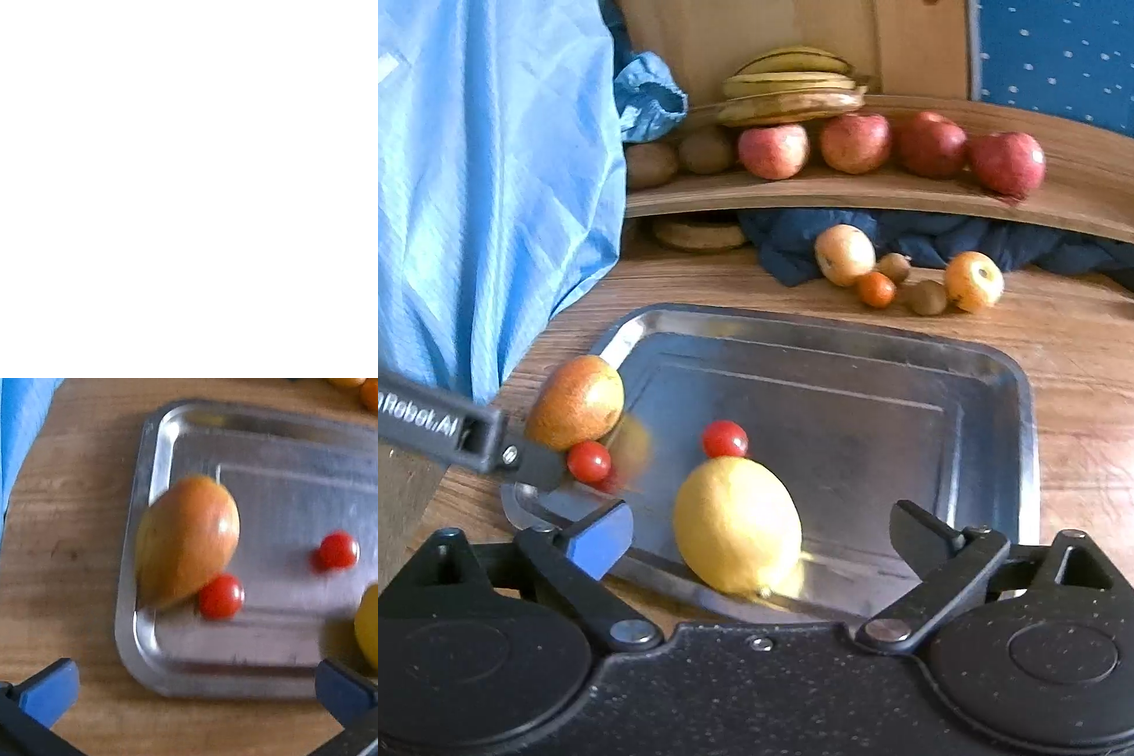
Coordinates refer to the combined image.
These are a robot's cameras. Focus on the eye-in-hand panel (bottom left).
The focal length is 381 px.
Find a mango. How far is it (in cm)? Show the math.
Pixel: (186, 541)
Opposite edges: (135, 580), (233, 499)
Apparent size = sqrt((233 - 135)^2 + (580 - 499)^2) = 127 px
Actual size: about 6.7 cm
Distance = focal length * actual size / apparent size = 381 * 6.7 / 127 = 20.1 cm
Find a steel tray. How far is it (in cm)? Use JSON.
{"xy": [321, 461], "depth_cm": 27.1}
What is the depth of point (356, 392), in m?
0.308
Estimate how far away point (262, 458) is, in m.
0.266
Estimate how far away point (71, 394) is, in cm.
27.6
